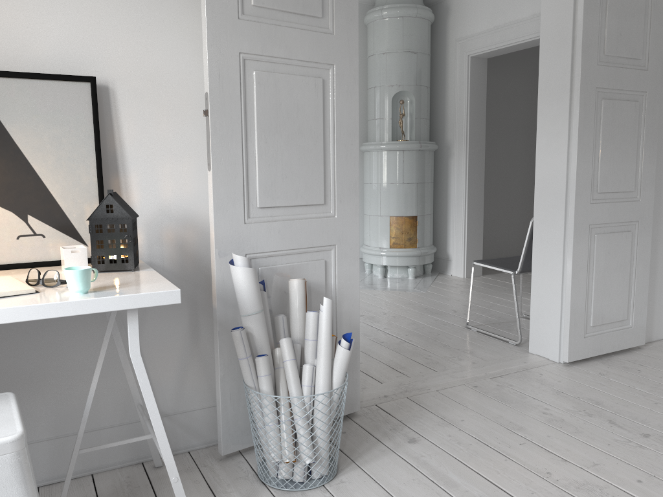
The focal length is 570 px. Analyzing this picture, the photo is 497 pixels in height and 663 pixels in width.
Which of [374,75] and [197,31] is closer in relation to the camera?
[197,31]

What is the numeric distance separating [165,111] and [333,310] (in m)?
1.02

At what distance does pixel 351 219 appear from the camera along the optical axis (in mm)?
2394

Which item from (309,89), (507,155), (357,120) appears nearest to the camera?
(309,89)

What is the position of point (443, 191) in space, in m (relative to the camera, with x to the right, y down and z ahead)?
(1.15, -0.56, 5.88)

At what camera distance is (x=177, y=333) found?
2170 millimetres

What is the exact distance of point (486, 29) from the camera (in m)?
5.19

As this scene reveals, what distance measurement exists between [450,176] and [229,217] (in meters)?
4.07

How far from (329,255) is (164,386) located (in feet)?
2.68

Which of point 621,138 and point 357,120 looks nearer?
point 357,120

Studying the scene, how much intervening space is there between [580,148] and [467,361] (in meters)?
1.30

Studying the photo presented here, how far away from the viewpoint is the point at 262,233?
2.15 metres

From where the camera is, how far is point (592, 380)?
9.62 feet

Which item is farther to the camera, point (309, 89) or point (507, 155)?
point (507, 155)

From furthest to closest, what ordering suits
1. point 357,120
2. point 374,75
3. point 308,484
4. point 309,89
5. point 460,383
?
point 374,75 > point 460,383 > point 357,120 > point 309,89 > point 308,484

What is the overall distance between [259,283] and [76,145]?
774 millimetres

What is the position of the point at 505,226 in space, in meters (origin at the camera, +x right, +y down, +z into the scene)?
(2.11, -0.25, 6.98)

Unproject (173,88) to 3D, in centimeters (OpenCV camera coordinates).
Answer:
(-57, -57, 206)

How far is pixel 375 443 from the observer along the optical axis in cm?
228

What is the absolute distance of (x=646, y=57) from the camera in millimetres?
3152

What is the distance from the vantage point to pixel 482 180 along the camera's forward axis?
223 inches

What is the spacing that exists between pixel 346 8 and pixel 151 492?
193 centimetres

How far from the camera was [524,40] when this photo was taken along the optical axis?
15.9ft
